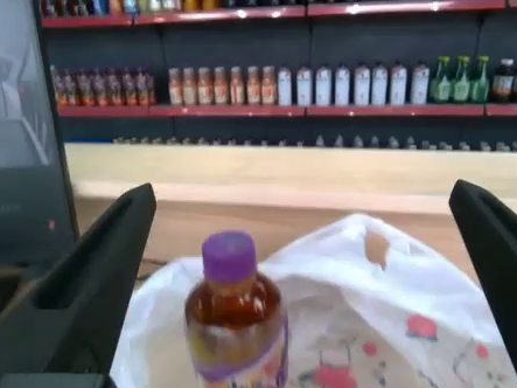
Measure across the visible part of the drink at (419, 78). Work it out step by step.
Physical size: about 17.1 cm
Opposite edges: (418, 104), (421, 63)
Apparent size = sqrt((421 - 418)^2 + (104 - 63)^2) = 41 px
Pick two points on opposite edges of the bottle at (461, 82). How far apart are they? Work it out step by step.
Physical size: about 19.6 cm
Opposite edges: (459, 103), (464, 57)
Apparent size = sqrt((464 - 459)^2 + (103 - 57)^2) = 46 px
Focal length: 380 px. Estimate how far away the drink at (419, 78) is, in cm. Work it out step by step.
Distance from the camera = focal length * physical size / apparent size = 380 * 17.1 / 41 = 158.5 cm
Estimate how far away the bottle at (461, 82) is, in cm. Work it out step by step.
Distance from the camera = focal length * physical size / apparent size = 380 * 19.6 / 46 = 161.9 cm
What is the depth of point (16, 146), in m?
0.399
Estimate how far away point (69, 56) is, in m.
1.879
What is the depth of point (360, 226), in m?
0.330
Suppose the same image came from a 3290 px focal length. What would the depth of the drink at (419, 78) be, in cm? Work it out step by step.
Distance from the camera = focal length * physical size / apparent size = 3290 * 17.1 / 41 = 1372.2 cm
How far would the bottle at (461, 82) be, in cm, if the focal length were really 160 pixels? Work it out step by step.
Distance from the camera = focal length * physical size / apparent size = 160 * 19.6 / 46 = 68.2 cm
